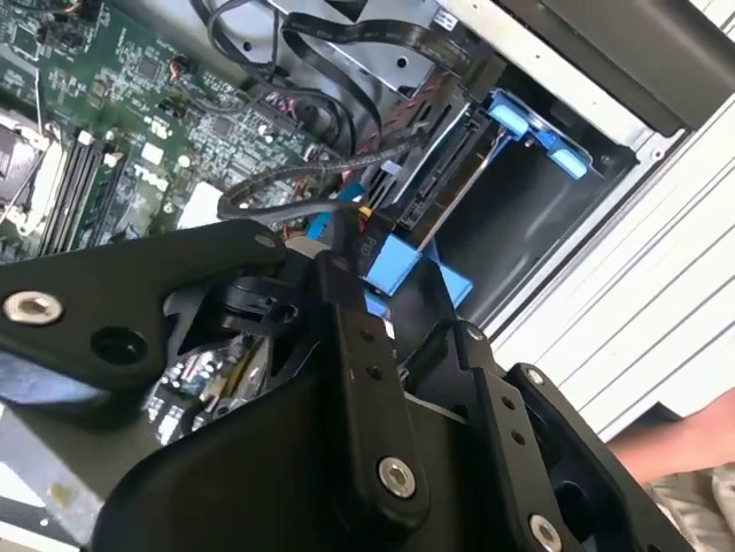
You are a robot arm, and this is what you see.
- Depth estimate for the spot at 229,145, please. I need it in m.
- Close to 0.328 metres.
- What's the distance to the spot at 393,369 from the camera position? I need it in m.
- It's 0.088 metres away.
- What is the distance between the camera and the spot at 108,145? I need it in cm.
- 32.3 centimetres, roughly.
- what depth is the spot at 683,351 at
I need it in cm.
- Roughly 40.5 centimetres.
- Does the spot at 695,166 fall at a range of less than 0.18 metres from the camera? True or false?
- false
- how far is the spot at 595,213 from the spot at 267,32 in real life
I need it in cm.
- Straight line: 24.2 centimetres.
